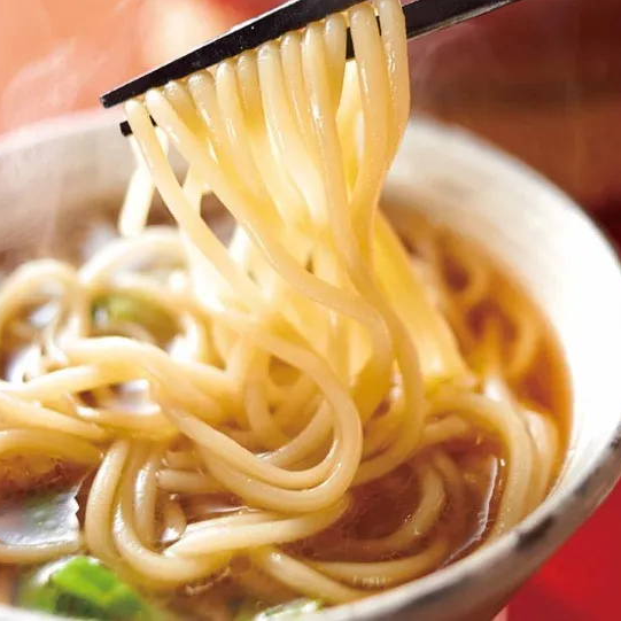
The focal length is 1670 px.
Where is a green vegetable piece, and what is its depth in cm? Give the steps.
Location: (136, 313)
Edges: (96, 301), (177, 328)
Span in the image = sqrt((177 - 96)^2 + (328 - 301)^2) = 85 px
Real span: about 1.4 cm
Distance = focal length * real span / span in the image = 1670 * 1.4 / 85 = 27.5 cm
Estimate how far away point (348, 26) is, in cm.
23.4
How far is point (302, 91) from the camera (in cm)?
23.6
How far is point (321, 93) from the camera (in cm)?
23.5
